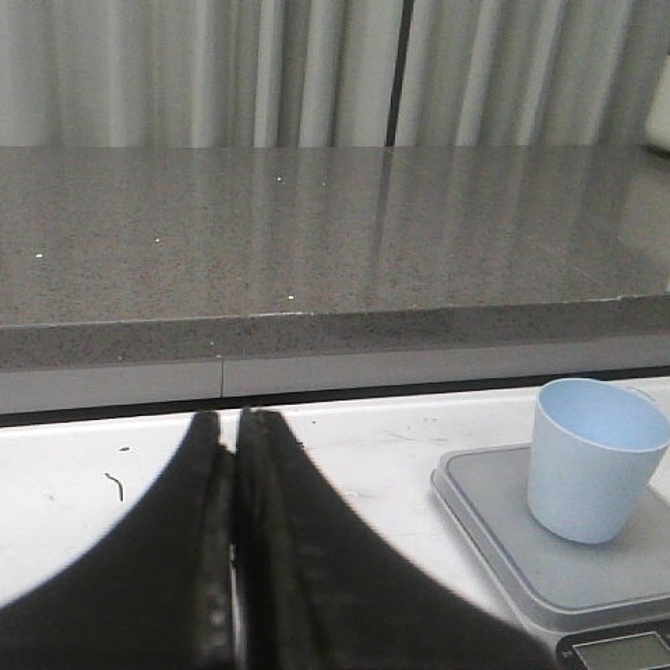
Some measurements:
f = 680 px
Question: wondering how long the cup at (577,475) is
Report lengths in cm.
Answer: 10.1

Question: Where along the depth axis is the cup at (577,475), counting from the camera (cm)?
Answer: 40.7

